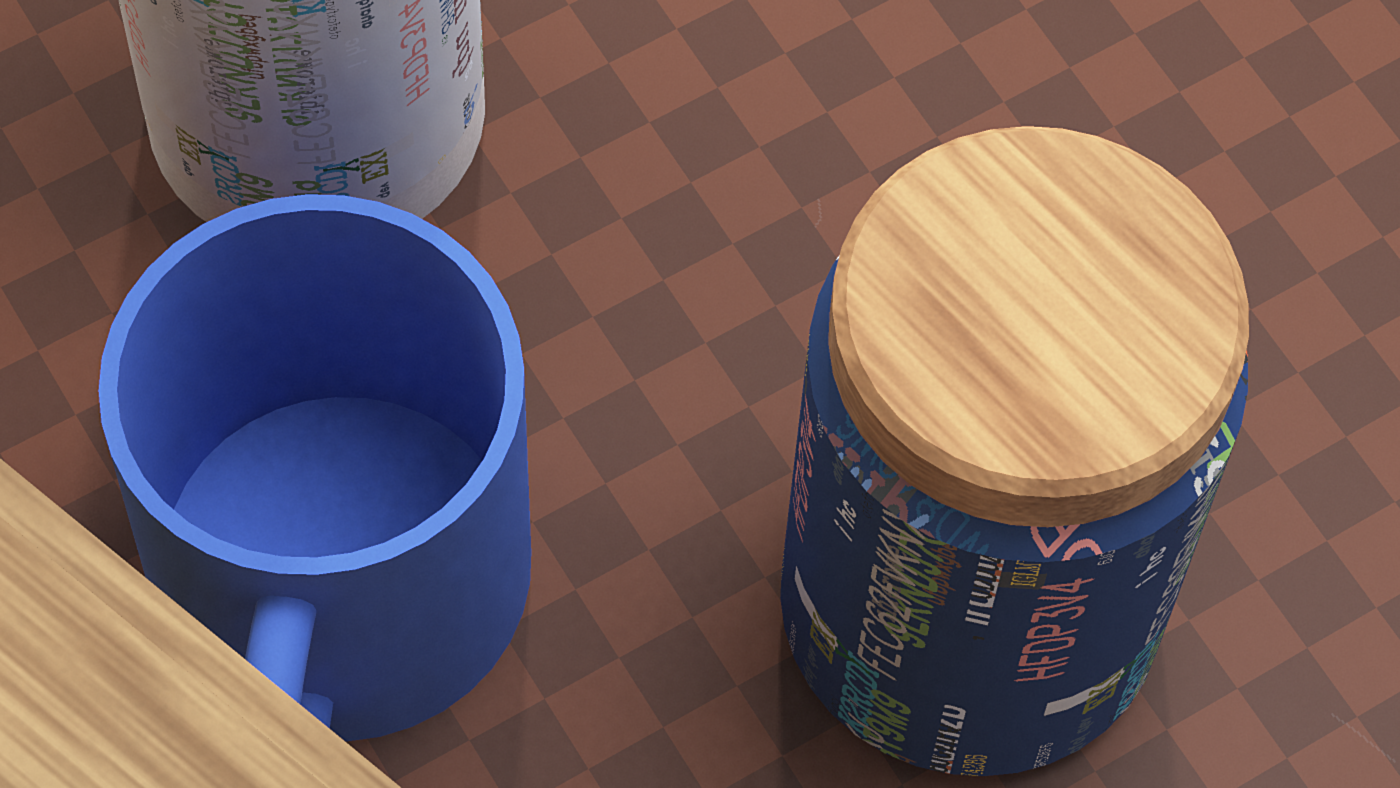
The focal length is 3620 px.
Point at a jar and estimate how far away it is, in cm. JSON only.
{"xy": [1008, 446], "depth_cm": 54.5}
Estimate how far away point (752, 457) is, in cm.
67.8
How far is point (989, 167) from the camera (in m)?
0.566
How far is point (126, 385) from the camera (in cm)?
60.7
